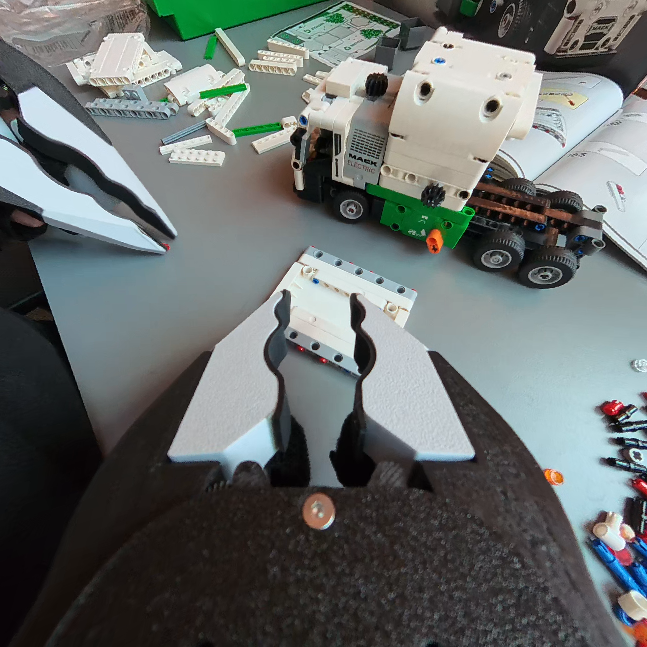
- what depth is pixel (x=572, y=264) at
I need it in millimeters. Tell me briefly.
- Around 170 millimeters.
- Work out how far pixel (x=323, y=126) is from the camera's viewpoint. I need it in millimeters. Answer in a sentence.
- I'd say 161 millimeters.
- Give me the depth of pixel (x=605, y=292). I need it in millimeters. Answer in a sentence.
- It's roughly 194 millimeters from the lens.
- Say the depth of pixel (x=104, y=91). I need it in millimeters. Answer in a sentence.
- The camera is 289 millimeters from pixel (x=104, y=91).
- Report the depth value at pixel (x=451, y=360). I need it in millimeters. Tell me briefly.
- Approximately 175 millimeters.
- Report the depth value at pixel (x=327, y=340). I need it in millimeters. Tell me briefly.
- Close to 173 millimeters.
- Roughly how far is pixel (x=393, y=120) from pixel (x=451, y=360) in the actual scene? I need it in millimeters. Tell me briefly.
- Approximately 142 millimeters.
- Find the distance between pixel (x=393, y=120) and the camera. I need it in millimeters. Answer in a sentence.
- I'd say 143 millimeters.
